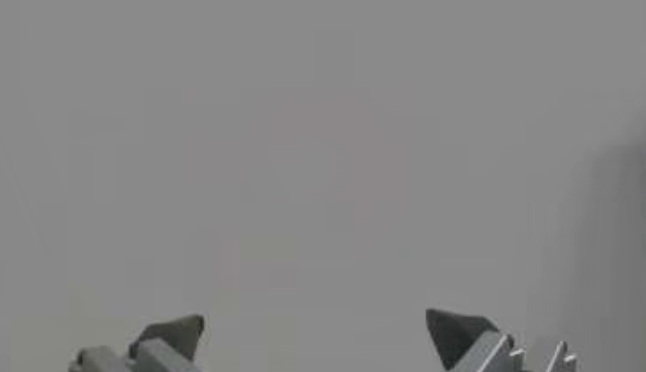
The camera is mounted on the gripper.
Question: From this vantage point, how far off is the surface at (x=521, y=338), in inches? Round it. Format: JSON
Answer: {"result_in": 24}

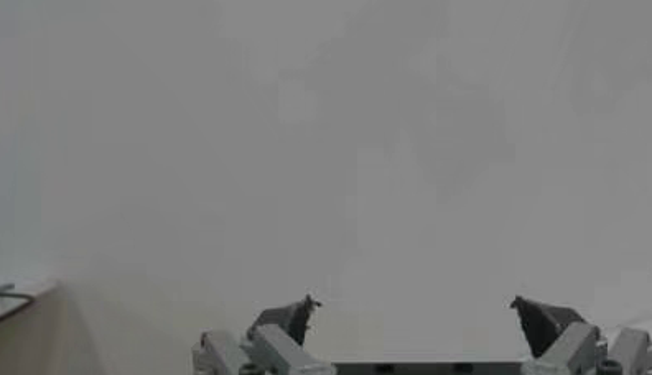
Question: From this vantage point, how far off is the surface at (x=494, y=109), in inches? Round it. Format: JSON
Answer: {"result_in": 24}

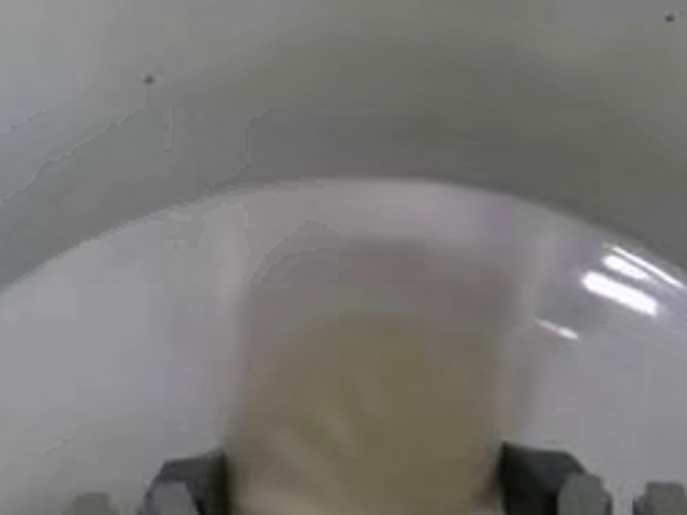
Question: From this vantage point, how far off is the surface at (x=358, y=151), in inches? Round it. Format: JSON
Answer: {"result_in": 10}

